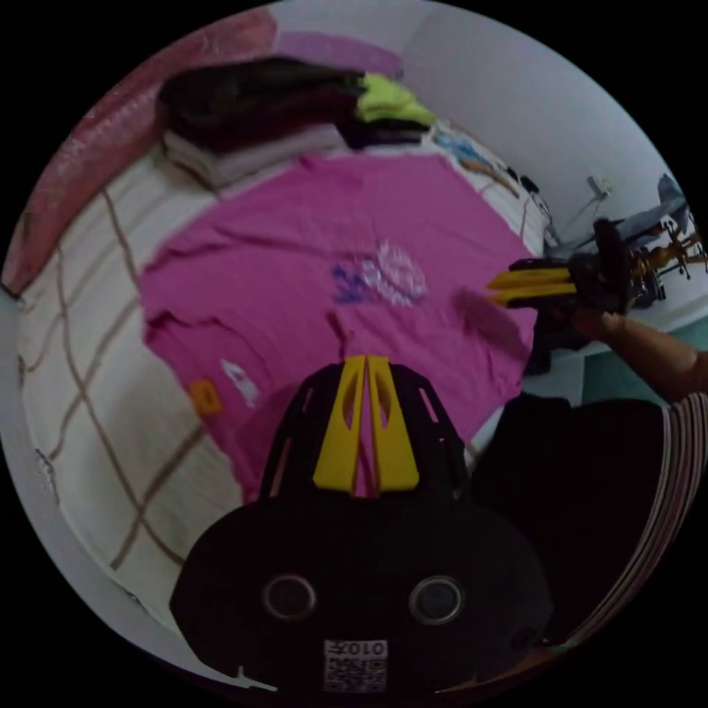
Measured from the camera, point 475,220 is 40.0 centimeters away.
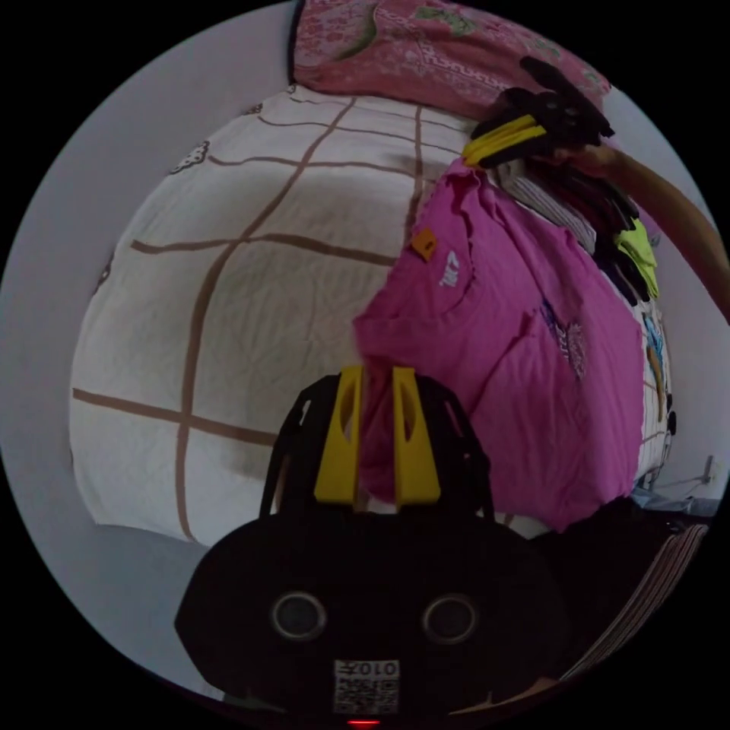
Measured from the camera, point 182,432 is 16.0 centimeters away.
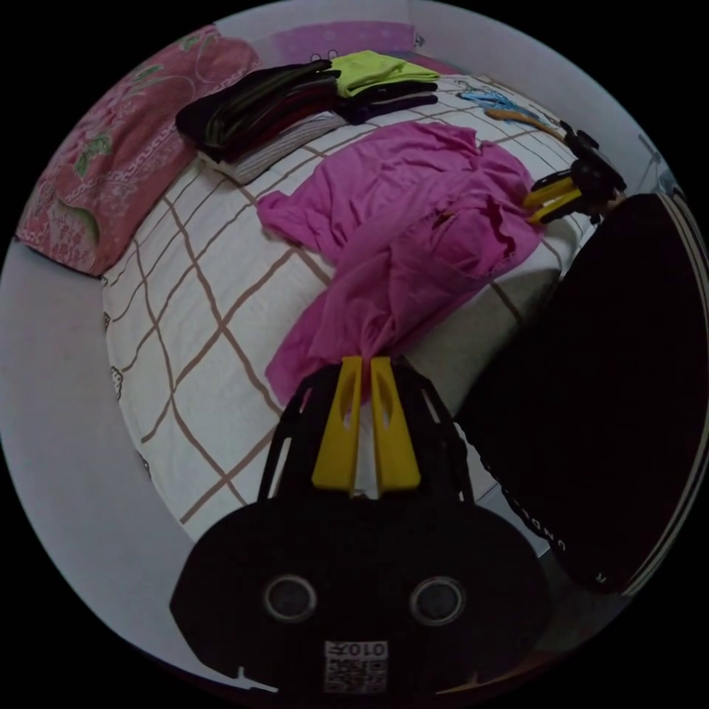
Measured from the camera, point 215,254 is 32.7 centimeters away.
